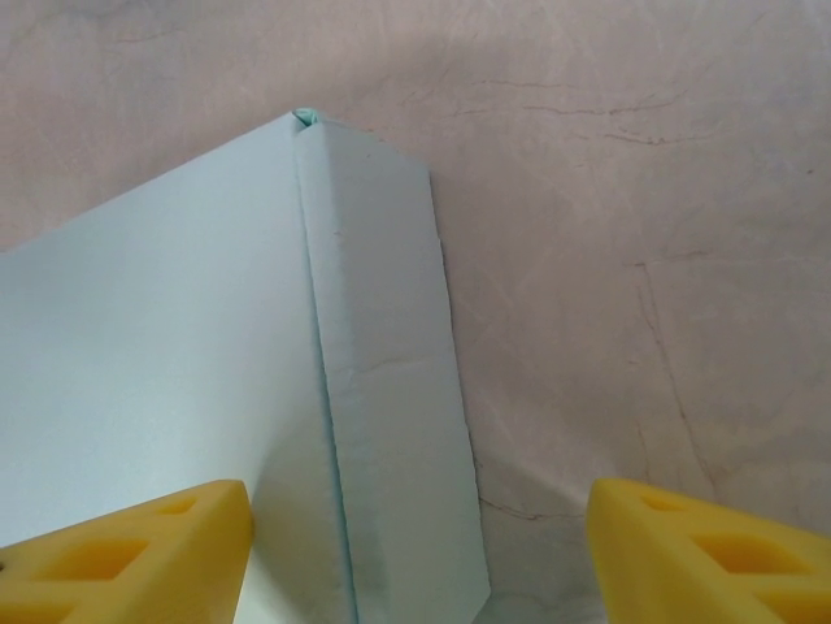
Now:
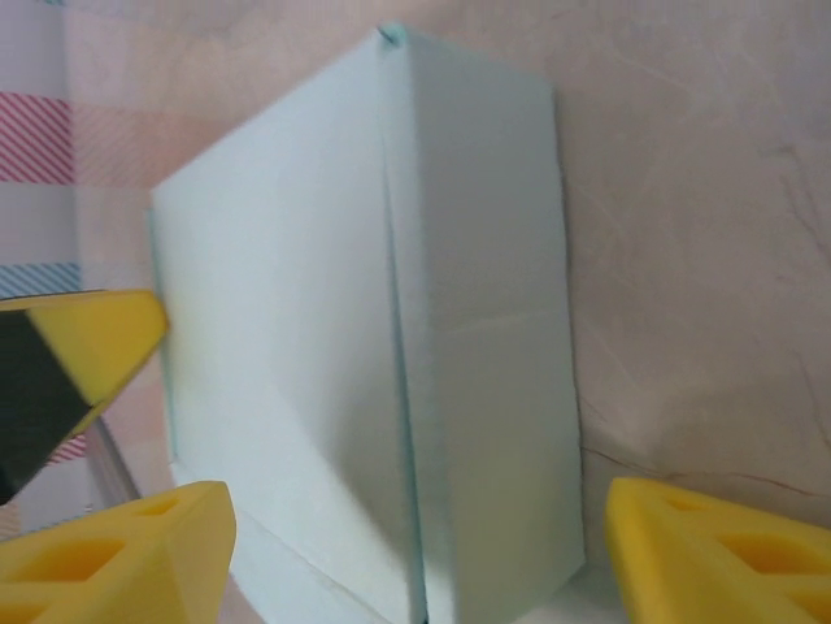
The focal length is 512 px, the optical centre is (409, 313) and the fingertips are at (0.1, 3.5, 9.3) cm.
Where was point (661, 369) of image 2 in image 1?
[536, 429]
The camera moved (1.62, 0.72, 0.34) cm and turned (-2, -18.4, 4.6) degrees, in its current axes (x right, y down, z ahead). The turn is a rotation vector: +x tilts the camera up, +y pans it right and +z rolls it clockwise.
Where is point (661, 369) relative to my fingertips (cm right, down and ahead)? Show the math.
Same point in image 1: (536, 429)
Lens distortion: small
Without the rotation = (536, 429) rotated by (2, 18.4, -4.6) degrees = (741, 407)
Disparity in x = 741 − 661 = 80 px
Pixels from centre = 741 − 409 = 332 px
Depth = (focal length × move right − pixels from centre × move ahead) / disparity = (512 × 1.62 − 332 × 0.34) / 80 = (829.44 − 112.88) / 80 = 716.56 / 80 = 9.0 cm
Right of the camera = (x − centre x) × depth / focal length = (661 − 409) × 9.0 / 512 = 4.4 cm
Down from the camera = (y − centre y) × depth / focal length = (369 − 313) × 9.0 / 512 = 1.0 cm
From the fingertips = (right, down, depth) − fingertips = (4.4, 1.0, 9.0) − (0.1, 3.5, 9.3) = (4.3, -2.5, -0.3) cm
Between the fingers? no
